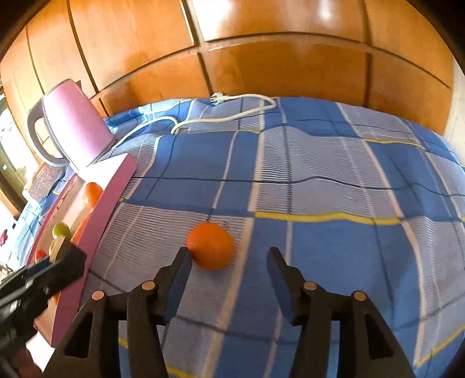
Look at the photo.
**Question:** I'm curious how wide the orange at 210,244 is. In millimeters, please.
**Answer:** 36

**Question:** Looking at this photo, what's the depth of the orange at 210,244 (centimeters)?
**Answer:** 12.1

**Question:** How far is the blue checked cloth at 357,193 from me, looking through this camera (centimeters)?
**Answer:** 15.9

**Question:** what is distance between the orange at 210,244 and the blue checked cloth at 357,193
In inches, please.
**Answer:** 6.4

